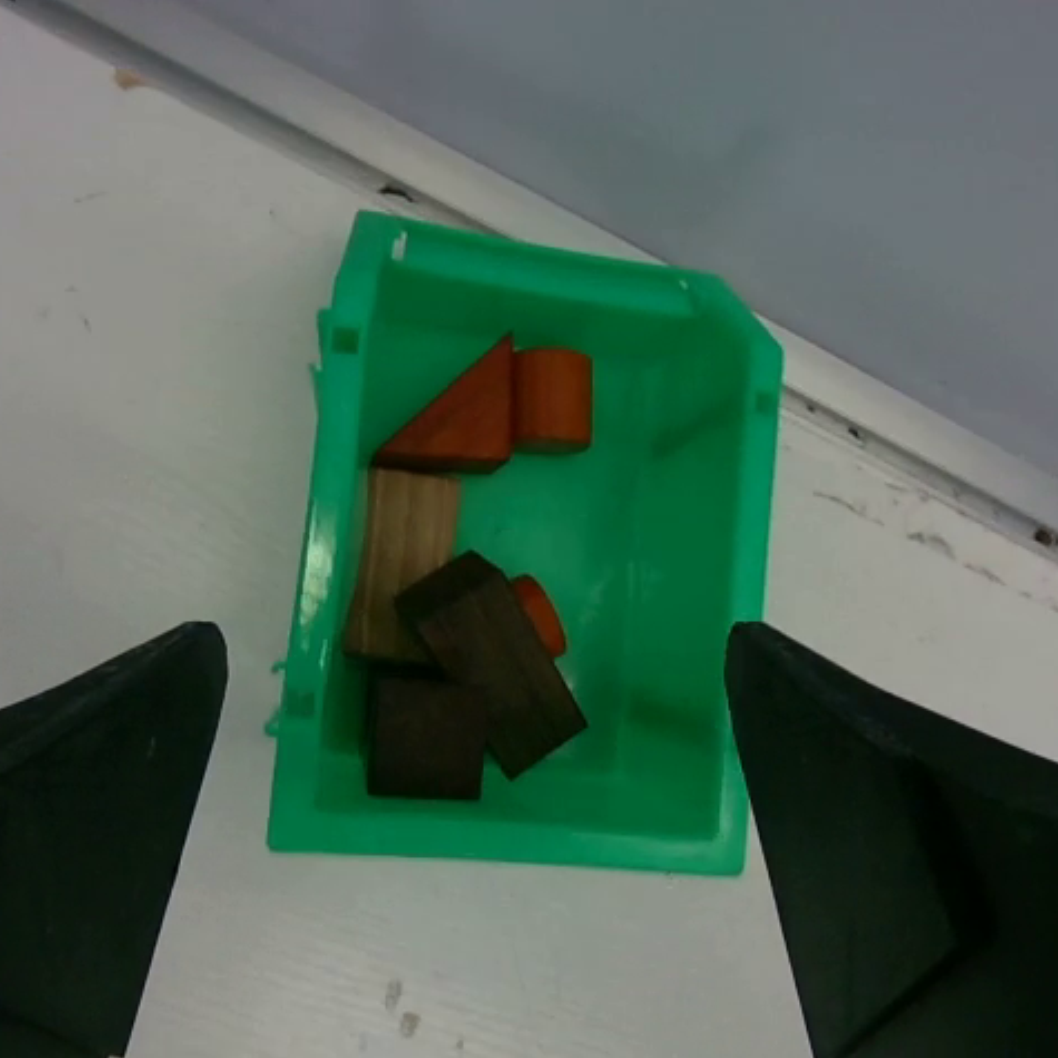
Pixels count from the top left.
If someone wrote a plus sign in front of their answer for the length of the dark brown wooden block @ (464, 611) minus the length of the green plastic bin @ (642, 531), did they err?
1: yes 2: no
1
Would the green plastic bin @ (642, 531) fit inside a box that only just holds the dark brown wooden block @ (464, 611)?
1: no 2: yes
1
